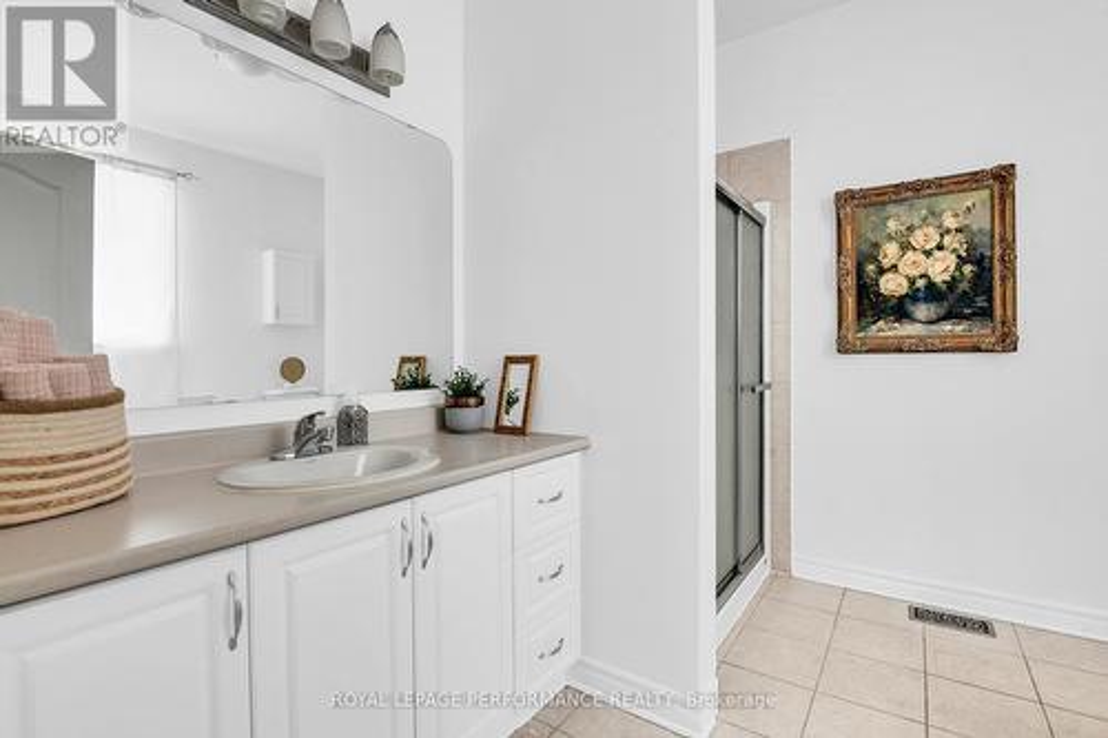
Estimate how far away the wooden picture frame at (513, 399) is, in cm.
196.5
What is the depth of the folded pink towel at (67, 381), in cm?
97.5
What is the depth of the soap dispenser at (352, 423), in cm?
167.6
